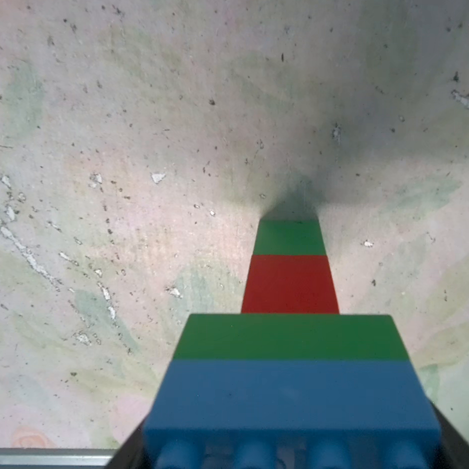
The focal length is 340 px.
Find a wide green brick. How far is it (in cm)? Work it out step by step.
Pixel: (219, 335)
Edges: (180, 336), (400, 337)
Size in the image = √((400 − 180)² + (337 − 336)²) = 220 px
Actual size ≈ 5.4 cm
Depth = focal length × actual size / size in the image = 340 × 5.4 / 220 = 8.3 cm
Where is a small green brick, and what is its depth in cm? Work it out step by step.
Pixel: (283, 237)
Edges: (256, 238), (322, 238)
Size in the image = 322 − 256 = 66 px
Actual size ≈ 3.1 cm
Depth = focal length × actual size / size in the image = 340 × 3.1 / 66 = 16.0 cm
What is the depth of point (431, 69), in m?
0.15
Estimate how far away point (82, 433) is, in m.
0.23
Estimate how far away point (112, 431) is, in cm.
22.8
